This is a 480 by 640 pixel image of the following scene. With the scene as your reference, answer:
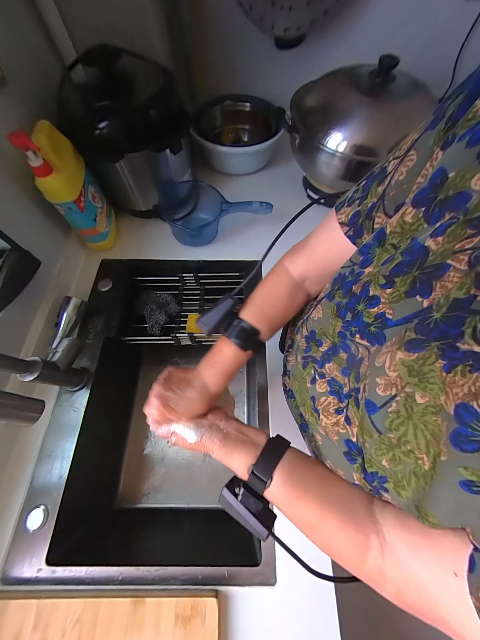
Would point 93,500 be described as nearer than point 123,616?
No

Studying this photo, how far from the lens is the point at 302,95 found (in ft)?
1.81

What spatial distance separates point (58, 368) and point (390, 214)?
0.55 m

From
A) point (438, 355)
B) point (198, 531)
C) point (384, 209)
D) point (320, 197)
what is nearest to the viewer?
point (438, 355)

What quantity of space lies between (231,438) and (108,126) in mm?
627

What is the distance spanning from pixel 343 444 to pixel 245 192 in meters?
0.81

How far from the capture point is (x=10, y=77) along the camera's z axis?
18.39 inches

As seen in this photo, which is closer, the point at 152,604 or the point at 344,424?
the point at 344,424

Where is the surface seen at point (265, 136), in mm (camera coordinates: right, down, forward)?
(87, -652, 776)

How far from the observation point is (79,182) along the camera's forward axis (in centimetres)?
46.2

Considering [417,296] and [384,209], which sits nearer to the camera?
[417,296]

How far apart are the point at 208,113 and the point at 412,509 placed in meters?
0.97

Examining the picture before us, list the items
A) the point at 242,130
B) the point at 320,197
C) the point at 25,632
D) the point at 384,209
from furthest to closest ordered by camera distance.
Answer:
the point at 242,130 > the point at 320,197 > the point at 25,632 > the point at 384,209

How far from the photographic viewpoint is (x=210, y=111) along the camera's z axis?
26.62 inches

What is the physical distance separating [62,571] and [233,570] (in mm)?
279

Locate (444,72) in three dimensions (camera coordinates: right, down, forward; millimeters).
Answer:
(614, -742, 655)

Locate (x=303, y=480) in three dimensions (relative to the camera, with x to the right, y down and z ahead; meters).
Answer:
(0.075, 0.191, 0.260)

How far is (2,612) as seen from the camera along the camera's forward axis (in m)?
0.31

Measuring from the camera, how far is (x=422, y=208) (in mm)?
150

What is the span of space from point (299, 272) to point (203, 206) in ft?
1.47

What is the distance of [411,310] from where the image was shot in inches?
6.10

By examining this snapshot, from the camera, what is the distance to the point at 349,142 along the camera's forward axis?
1.643ft

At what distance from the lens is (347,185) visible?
541 millimetres
